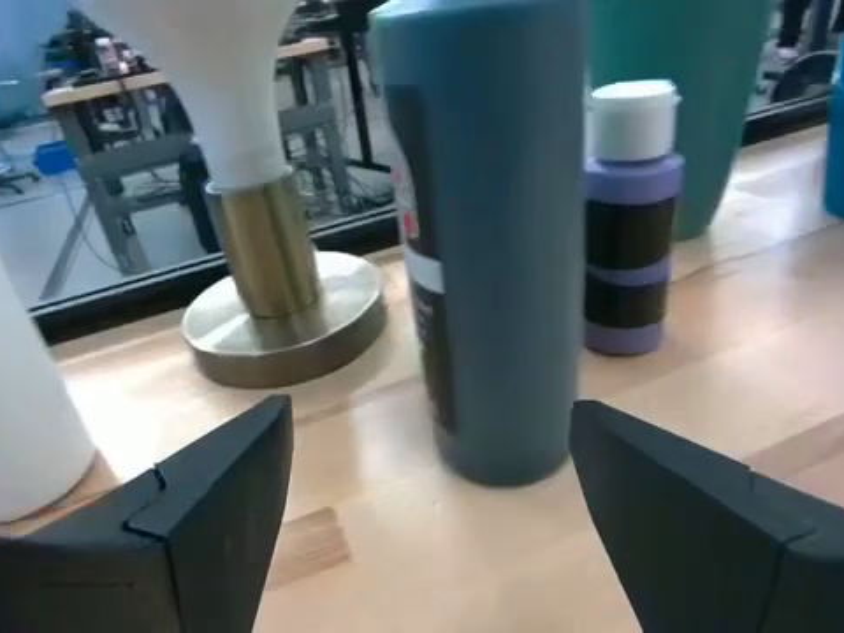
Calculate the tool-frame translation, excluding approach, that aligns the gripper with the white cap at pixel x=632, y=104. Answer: right 0.071 m, up 0.059 m
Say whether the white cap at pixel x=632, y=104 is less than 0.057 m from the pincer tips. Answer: no
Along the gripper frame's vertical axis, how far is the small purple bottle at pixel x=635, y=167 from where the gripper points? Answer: up 0.039 m
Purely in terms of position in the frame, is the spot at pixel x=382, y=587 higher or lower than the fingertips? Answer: lower
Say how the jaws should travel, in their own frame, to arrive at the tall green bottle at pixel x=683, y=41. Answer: right 0.121 m, up 0.087 m, forward 0.178 m
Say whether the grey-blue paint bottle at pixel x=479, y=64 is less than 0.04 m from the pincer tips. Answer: no
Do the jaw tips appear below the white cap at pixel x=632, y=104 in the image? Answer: yes
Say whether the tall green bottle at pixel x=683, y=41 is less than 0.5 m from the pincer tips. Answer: yes
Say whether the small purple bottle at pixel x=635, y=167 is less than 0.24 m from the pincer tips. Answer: yes
